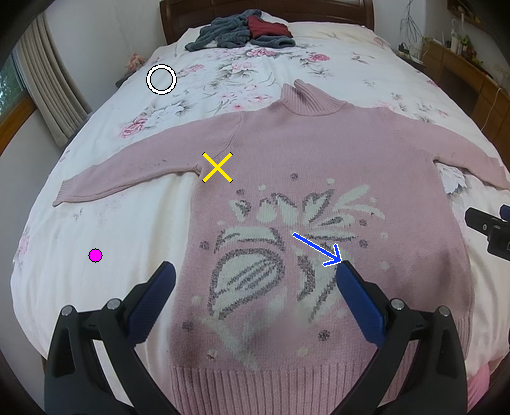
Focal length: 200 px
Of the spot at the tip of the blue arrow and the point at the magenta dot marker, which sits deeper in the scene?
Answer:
That's the point at the magenta dot marker.
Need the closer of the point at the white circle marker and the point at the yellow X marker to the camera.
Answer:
Should be the point at the yellow X marker.
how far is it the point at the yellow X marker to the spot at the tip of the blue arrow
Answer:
It's about 9.2 inches.
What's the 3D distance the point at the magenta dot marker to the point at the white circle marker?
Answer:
Roughly 29.6 inches.
